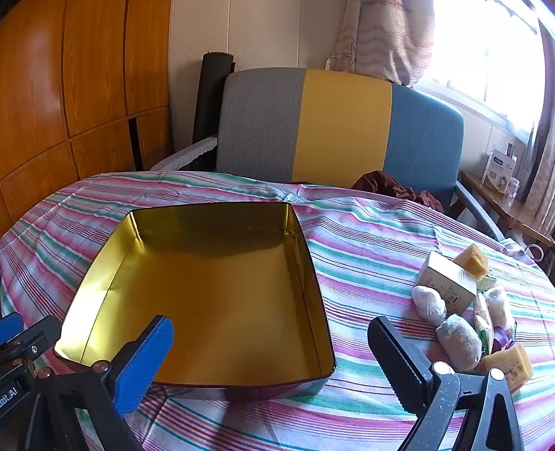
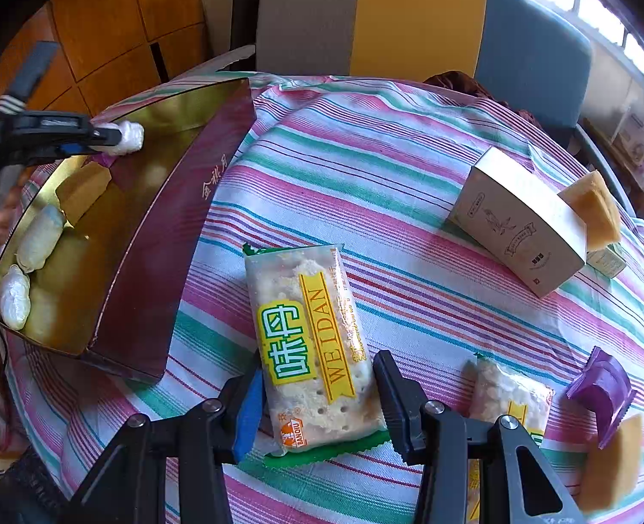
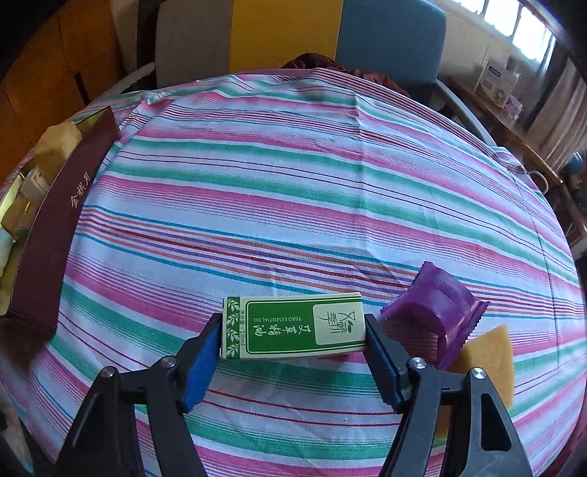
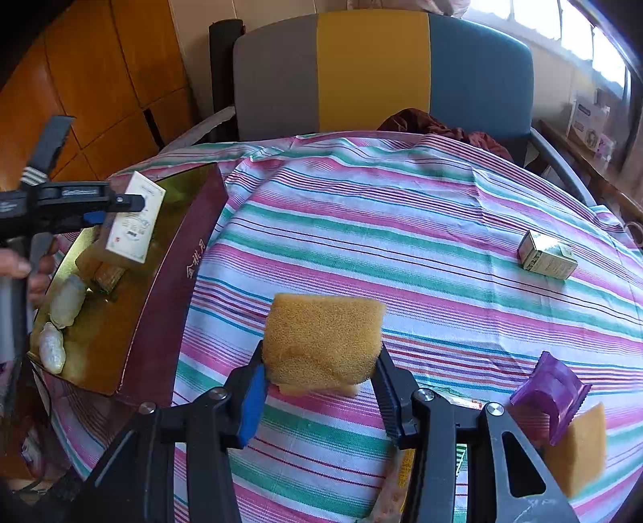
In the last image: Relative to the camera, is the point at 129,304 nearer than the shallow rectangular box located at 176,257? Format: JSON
{"answer": false}

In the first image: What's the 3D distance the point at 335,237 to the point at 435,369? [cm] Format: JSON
{"answer_cm": 33.2}

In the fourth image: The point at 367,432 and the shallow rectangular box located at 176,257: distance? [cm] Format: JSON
{"answer_cm": 18.6}

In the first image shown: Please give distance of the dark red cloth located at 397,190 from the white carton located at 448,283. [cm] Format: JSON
{"answer_cm": 43.9}

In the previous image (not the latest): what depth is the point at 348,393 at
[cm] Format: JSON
{"answer_cm": 11.0}

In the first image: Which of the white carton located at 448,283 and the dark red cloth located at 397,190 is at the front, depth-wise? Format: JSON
{"answer": "white carton"}

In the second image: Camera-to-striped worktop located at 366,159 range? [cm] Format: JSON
{"answer_cm": 20.7}

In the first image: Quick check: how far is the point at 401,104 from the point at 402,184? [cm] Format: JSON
{"answer_cm": 34.6}

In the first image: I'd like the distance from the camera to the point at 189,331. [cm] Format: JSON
{"answer_cm": 22.6}

